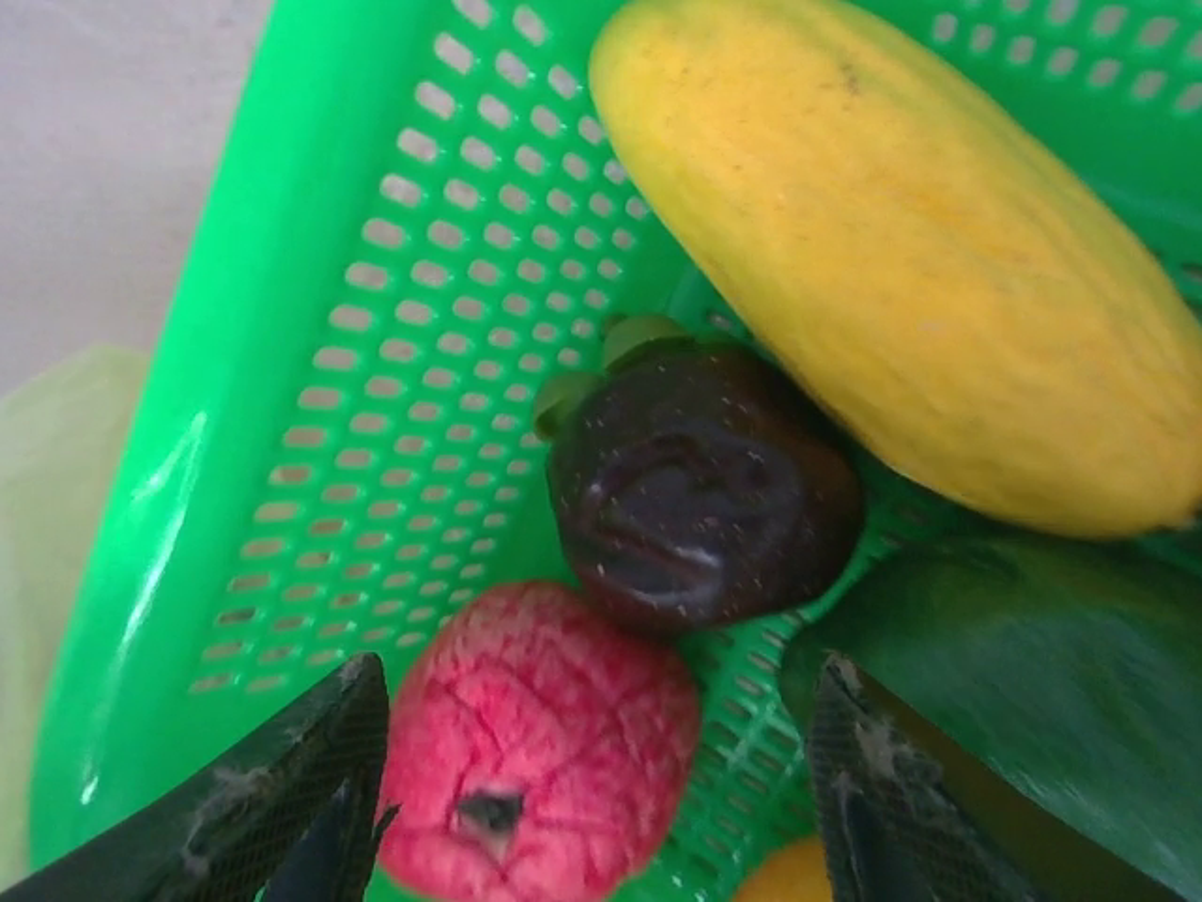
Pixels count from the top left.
Fingers open to 8 centimeters. Is the dark purple mangosteen narrow enough for them? Yes or no? Yes.
What displacement of the red textured fruit at 547,754, in camera-frame left/right, up/down and forward/back, would make it coincide with the yellow mango at 902,247? 5.4 centimeters right; 8.4 centimeters up; 2.2 centimeters back.
The camera is staying still. Which way should the avocado move so it's centred from side to side in the photo? Left.
If the robot picked up the green basket at 322,339, which horizontal direction would it need to carry it to reach the yellow mango? Right.
What camera-frame translation would place the dark purple mangosteen at 695,480 exactly where the avocado at 1015,698 is (left/right, up/down, forward/back)? 4.3 centimeters right; 3.0 centimeters down; 2.0 centimeters back.
As seen in the frame, should the green basket at 322,339 be carried up or down to reach the red textured fruit at 547,754? Down.
